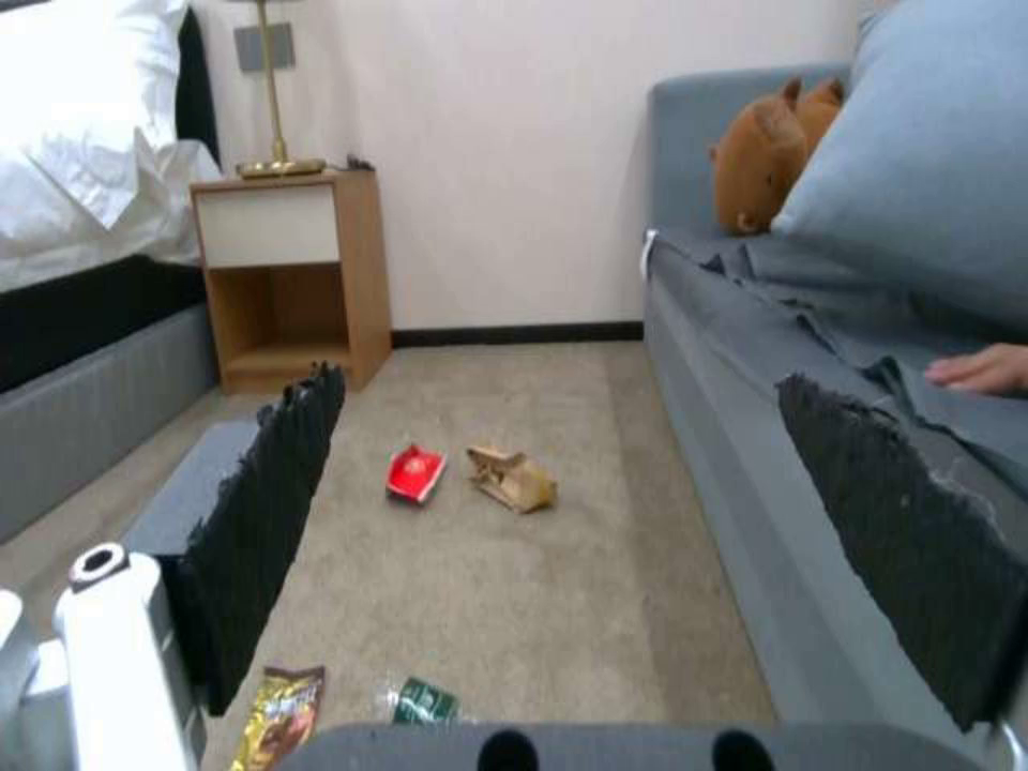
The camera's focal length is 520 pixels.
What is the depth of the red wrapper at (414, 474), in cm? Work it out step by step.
Physical size ~ 9.2 cm
Opposite edges: (390, 465), (437, 482)
Size in the image = sqrt((437 - 390)**2 + (482 - 465)**2) = 50 px
Distance from the camera = focal length * physical size / size in the image = 520 * 9.2 / 50 = 95.7 cm
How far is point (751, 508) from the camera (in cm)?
59.6
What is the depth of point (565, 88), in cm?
151.2
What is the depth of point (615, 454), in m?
1.074
